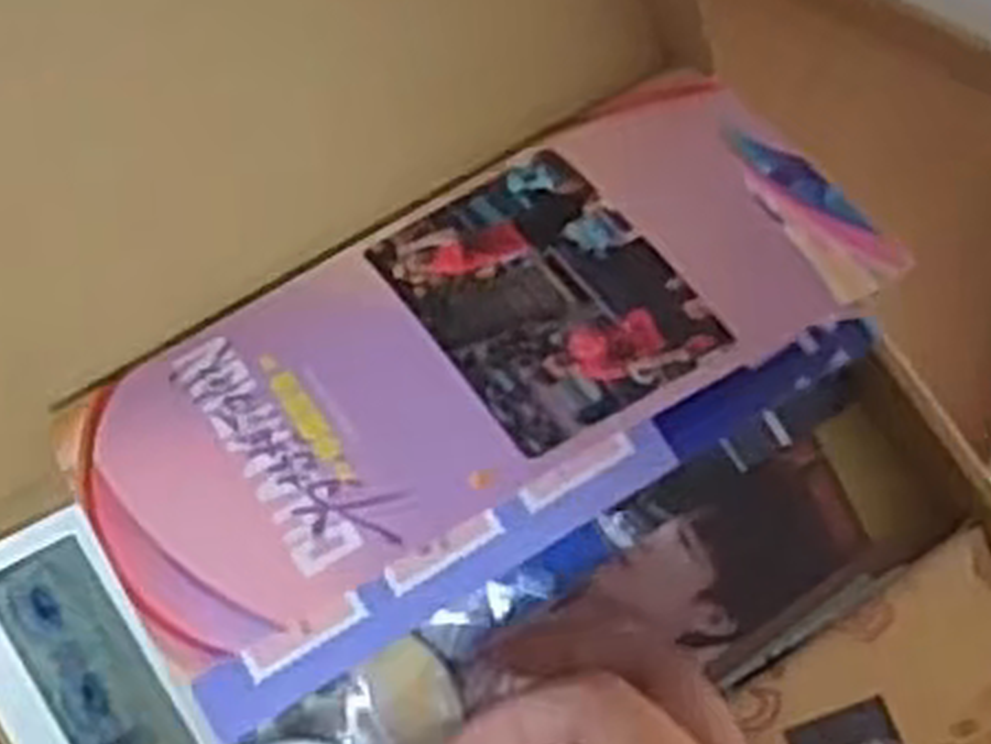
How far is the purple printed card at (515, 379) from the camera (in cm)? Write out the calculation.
Opposite edges: (116, 576), (802, 155)
Actual span ~ 20.8 cm
Apparent span = sqrt((802 - 116)**2 + (576 - 155)**2) = 805 px
Focal length ~ 1510 px
Distance = focal length * actual span / apparent span = 1510 * 20.8 / 805 = 39.0 cm
